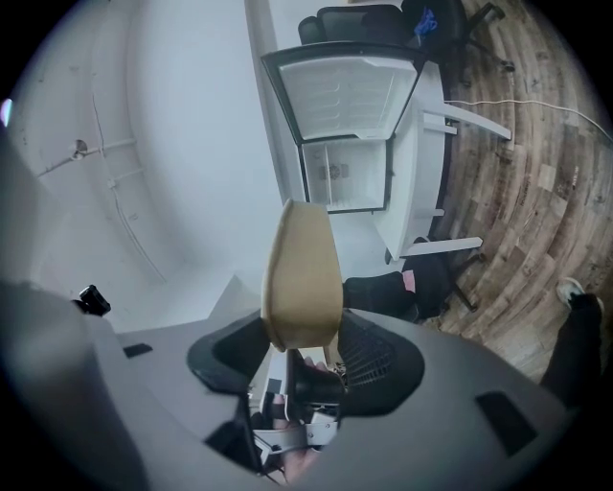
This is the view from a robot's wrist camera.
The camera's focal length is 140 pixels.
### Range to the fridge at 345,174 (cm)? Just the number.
88.8

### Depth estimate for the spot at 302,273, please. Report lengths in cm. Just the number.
10.2

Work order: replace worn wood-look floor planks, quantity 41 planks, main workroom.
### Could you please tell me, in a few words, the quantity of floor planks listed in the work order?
41 planks

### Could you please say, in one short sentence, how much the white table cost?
I can't tell the table's price from the photo.

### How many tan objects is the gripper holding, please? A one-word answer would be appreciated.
One

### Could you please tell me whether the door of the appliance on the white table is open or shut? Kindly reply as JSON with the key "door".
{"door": "open"}

